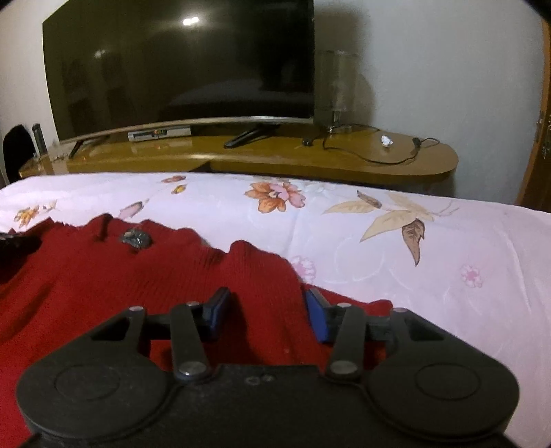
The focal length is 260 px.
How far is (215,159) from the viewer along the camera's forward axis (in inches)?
23.72

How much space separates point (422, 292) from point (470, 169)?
1.026 meters

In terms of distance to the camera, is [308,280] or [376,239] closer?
[308,280]

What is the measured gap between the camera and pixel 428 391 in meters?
0.043

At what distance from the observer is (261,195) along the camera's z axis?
0.275 m

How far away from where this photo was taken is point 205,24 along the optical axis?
1.665 feet

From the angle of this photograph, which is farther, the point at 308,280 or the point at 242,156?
the point at 242,156

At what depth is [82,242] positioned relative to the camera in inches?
7.23

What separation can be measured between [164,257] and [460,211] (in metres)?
0.319

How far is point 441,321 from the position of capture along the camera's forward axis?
5.59 inches

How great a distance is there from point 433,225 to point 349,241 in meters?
0.103

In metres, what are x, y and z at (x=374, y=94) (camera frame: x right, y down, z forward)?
(0.366, -0.513, 0.769)

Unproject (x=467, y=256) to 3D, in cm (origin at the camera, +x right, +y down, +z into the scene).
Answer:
(18.3, 1.9, 19.0)

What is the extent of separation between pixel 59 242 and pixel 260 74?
2.058 ft

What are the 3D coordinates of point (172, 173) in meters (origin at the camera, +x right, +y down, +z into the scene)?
(-0.146, -0.089, 0.340)

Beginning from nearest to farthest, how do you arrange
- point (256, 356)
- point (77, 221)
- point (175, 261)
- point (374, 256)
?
point (256, 356) → point (175, 261) → point (374, 256) → point (77, 221)

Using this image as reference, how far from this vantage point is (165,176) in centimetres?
33.2

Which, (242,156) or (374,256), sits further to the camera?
(242,156)

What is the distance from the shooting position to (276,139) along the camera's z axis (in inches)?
27.42

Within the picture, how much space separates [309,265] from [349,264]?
31 mm

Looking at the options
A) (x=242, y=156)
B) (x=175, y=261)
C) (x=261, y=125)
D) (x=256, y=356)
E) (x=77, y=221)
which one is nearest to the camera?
(x=256, y=356)

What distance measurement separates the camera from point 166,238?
0.204m

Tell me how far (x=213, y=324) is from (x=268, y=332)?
0.112ft
